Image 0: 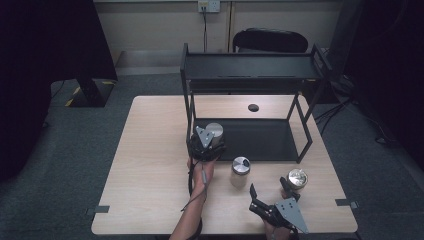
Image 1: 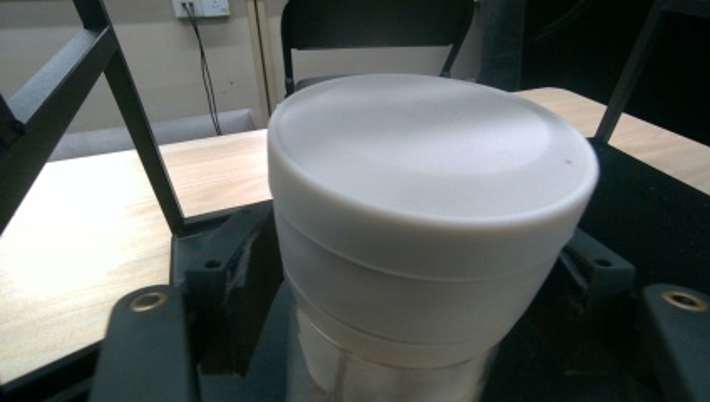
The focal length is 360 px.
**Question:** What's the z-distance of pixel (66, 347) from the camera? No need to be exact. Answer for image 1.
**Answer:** 22 centimeters

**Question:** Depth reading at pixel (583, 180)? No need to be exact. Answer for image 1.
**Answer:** 6 centimeters

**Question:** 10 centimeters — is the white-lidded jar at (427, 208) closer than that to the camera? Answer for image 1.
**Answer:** yes

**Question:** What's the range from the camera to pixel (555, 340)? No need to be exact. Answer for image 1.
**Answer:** 8 centimeters

